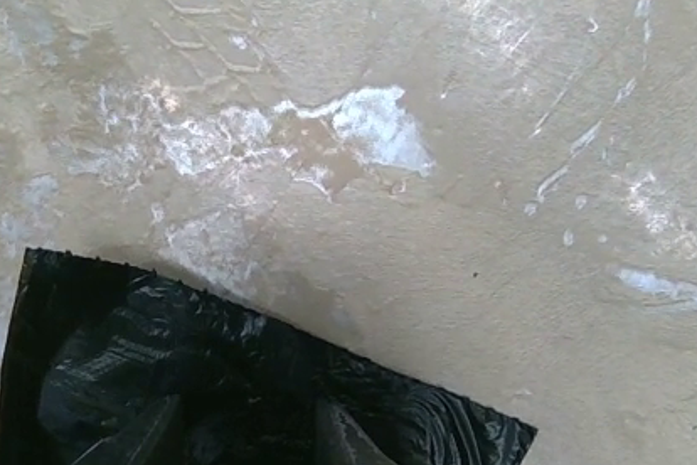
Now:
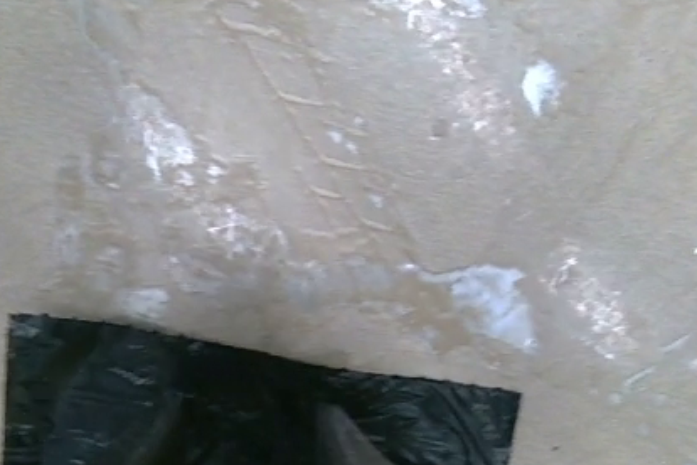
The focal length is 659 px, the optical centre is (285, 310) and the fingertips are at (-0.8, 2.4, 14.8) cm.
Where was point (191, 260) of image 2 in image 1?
[71, 141]
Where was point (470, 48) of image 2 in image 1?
out of view
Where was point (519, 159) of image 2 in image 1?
out of view
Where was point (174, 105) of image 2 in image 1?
out of view
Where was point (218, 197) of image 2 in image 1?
[84, 72]
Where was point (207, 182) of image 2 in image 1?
[71, 58]
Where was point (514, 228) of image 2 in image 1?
[386, 42]
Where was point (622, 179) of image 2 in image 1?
out of view
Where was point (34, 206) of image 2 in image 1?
out of view
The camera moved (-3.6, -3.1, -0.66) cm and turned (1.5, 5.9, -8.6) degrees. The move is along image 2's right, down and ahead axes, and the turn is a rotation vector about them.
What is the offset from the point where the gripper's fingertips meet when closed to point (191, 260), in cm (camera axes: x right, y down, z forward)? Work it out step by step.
Same point in image 1: (71, 141)
Lens distortion: small
With the camera's turn undone = (71, 141) rotated by (-1.5, -5.9, 8.6) degrees = (23, 117)
Disparity in x = 23 − 191 = -168 px
Pixels from centre = 23 − 285 = -262 px
Depth = (focal length × move right − pixels from centre × move ahead) ÷ disparity = (659 × (-3.6) − (-262) × (-0.66)) ÷ (-168) = (-2372.4 − 172.92) ÷ (-168) = -2545.32 ÷ (-168) = 15.2 cm
Right of the camera = (x − centre x) × depth ÷ focal length = (191 − 285) × 15.2 ÷ 659 = -2.2 cm
Down from the camera = (y − centre y) × depth ÷ focal length = (260 − 310) × 15.2 ÷ 659 = -1.2 cm
From the fingertips = (right, down, depth) − fingertips = (-2.2, -1.2, 15.2) − (-0.8, 2.4, 14.8) = (-1.4, -3.6, 0.4) cm
Between the fingers? no
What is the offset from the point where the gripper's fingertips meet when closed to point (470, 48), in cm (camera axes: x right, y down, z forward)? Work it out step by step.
Same point in image 1: out of view, so can't triangulate
Estimated depth ≈ 14.0 cm
Right of the camera = (x − centre x) × depth ÷ focal length = (470 − 285) × 14.0 ÷ 659 = 3.9 cm
Down from the camera = (y − centre y) × depth ÷ focal length = (48 − 310) × 14.0 ÷ 659 = -5.6 cm
From the fingertips = (right, down, depth) − fingertips = (3.9, -5.6, 14.0) − (-0.8, 2.4, 14.8) = (4.7, -8.0, -0.8) cm
Between the fingers? no
